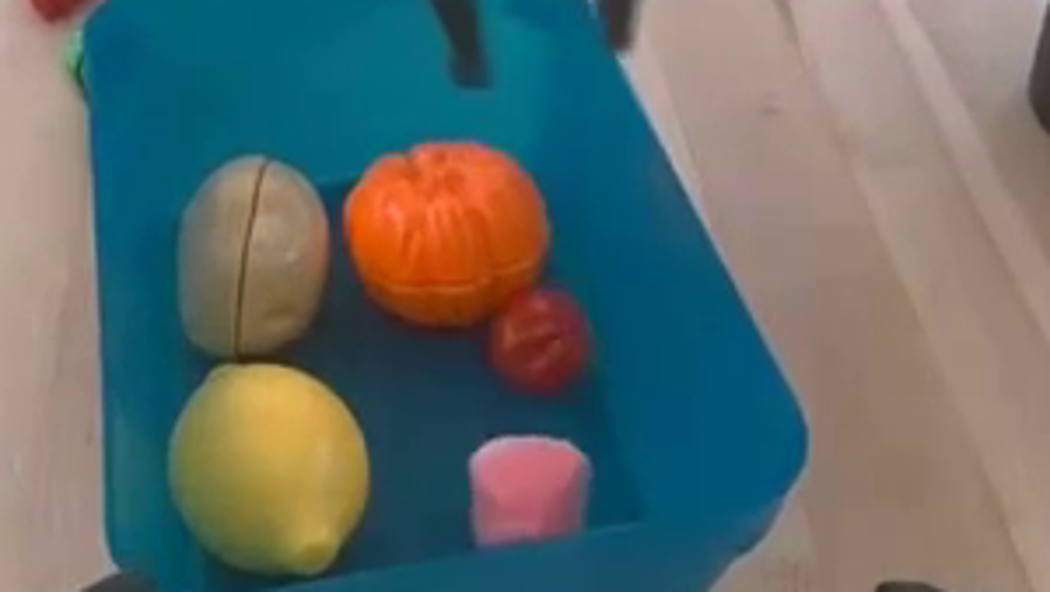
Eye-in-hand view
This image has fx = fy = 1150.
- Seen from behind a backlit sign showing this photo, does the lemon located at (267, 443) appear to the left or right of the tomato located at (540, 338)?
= right
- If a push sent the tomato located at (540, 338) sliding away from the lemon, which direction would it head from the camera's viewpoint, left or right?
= right
